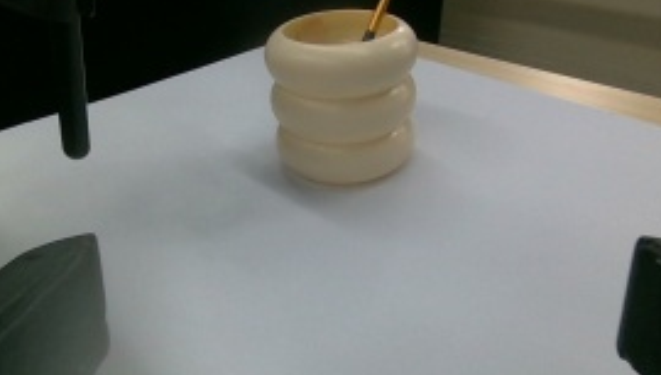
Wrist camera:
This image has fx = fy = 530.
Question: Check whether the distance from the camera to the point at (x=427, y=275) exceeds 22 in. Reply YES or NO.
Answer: NO

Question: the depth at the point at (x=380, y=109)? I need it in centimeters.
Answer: Maybe 34.9 cm.

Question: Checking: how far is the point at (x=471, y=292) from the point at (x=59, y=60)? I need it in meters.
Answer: That's roughly 0.224 m.

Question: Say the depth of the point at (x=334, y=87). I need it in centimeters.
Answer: I'd estimate 33.1 cm.

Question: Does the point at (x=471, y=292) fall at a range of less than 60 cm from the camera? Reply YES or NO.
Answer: YES

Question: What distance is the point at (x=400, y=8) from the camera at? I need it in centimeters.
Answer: Maybe 137.2 cm.

